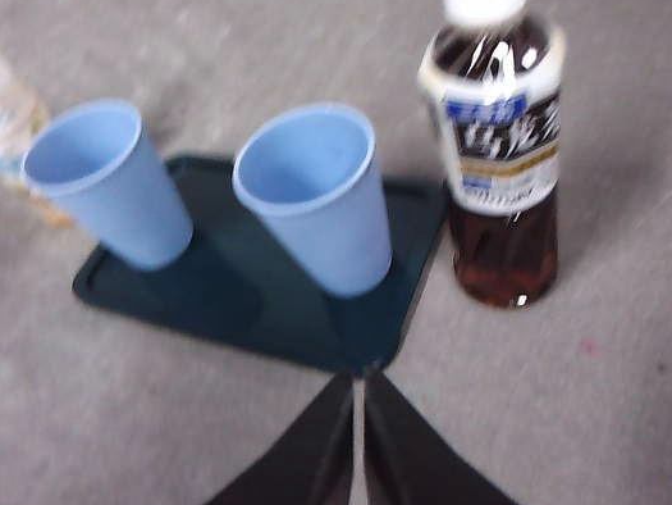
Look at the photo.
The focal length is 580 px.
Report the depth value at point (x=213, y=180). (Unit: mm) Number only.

492

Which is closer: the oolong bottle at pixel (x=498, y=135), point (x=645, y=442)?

oolong bottle at pixel (x=498, y=135)

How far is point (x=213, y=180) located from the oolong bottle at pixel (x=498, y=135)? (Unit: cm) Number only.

30

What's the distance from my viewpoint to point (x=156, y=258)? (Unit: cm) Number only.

44

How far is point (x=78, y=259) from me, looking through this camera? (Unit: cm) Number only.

48

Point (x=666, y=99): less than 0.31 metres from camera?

Nope

